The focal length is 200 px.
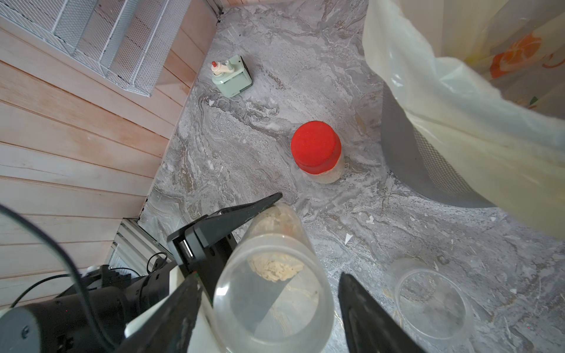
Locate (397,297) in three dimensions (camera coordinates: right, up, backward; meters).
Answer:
(0.196, -0.178, -0.306)

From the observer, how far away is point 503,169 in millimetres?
108

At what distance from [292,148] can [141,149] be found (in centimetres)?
55.0

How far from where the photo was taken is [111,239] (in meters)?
0.628

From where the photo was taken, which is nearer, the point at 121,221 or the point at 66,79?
the point at 66,79

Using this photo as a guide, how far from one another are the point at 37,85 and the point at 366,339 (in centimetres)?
66.6

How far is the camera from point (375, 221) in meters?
0.342

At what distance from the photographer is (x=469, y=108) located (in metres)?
0.092

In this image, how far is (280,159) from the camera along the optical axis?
0.442m

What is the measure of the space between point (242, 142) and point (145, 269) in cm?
41.9

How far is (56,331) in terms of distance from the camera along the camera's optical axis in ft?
0.428

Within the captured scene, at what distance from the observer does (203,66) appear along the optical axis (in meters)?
0.621

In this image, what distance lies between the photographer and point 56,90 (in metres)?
0.438

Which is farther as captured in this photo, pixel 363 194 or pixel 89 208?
pixel 89 208

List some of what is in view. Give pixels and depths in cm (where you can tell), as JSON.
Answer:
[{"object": "clear jar", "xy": [269, 284]}, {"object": "red lid", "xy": [316, 149], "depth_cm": 27.5}, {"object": "mesh bin", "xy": [428, 158]}]

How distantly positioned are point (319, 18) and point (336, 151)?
38.4 centimetres

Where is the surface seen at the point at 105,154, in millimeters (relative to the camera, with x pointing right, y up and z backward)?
(-460, 51, -549)

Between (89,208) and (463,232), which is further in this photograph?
(89,208)
